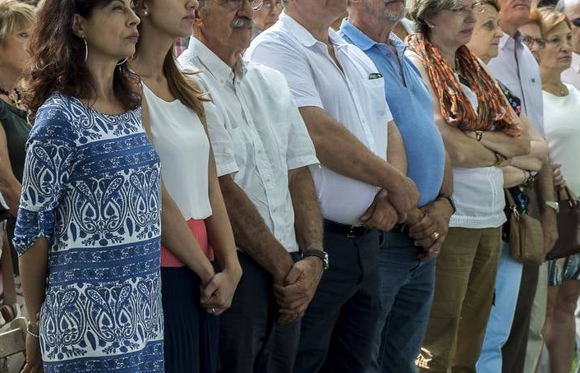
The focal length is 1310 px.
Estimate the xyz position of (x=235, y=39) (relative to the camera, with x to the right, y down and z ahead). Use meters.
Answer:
(-0.20, -0.55, 4.86)

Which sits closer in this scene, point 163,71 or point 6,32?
point 163,71

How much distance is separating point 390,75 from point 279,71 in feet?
2.21

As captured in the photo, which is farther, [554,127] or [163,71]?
[554,127]

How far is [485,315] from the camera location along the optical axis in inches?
248

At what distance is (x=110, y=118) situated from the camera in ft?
13.3

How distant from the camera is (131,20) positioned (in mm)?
4168

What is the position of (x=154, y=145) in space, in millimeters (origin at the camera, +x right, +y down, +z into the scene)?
(-447, -134, 4313)

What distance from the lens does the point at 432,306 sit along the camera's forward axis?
5973mm

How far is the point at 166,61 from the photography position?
4508mm

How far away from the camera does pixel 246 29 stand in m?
4.88

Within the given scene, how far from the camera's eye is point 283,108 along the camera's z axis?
4.91 metres

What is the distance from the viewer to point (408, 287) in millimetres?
5592

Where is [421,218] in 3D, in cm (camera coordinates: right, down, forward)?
(53, 13, 539)

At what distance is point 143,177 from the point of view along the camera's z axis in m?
4.05

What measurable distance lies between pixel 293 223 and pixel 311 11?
92 cm

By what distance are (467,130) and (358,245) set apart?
3.59 feet

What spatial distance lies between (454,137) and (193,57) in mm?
1547

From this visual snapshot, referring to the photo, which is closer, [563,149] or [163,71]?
[163,71]

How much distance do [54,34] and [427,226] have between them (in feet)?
6.36

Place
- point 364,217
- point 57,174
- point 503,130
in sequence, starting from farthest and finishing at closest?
1. point 503,130
2. point 364,217
3. point 57,174

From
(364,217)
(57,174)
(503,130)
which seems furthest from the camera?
(503,130)

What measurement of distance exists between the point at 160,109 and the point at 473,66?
232cm
